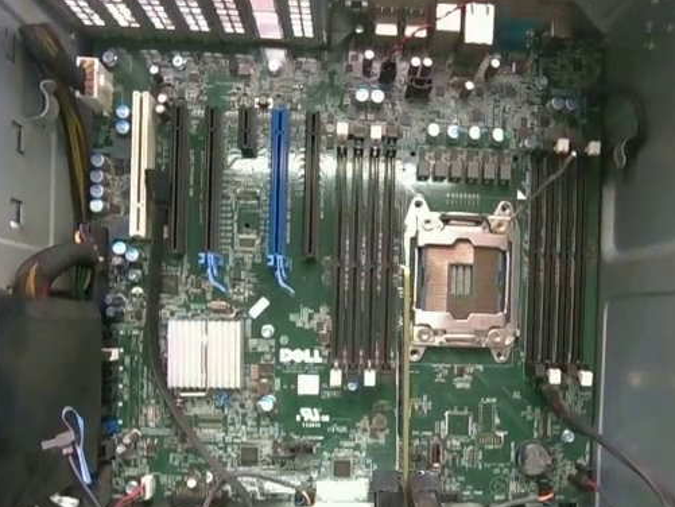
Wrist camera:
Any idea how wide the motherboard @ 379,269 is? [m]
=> Best guess: 0.304 m.
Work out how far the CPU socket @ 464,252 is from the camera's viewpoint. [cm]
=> I'd estimate 33.9 cm.
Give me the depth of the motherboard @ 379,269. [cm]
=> Looks like 33.6 cm.
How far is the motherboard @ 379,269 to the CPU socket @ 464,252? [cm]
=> Straight line: 5.5 cm.
